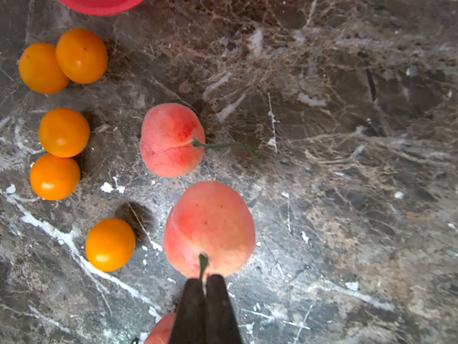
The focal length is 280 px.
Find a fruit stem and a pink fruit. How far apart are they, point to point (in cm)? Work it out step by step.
Fruit stem: at (196, 141), depth ≈ 16.2 cm
Pink fruit: at (210, 221), depth ≈ 11.5 cm
Gap in the image plane ≈ 3.0 cm
Depth gap = 16.2 − 11.5 = 4.7 cm
Distance = √(gap in the image plane² + depth gap²) = √(3.0² + 4.7²) = 5.6 cm
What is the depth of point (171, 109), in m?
0.16
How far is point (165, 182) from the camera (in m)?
0.20
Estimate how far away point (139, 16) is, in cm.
19.4
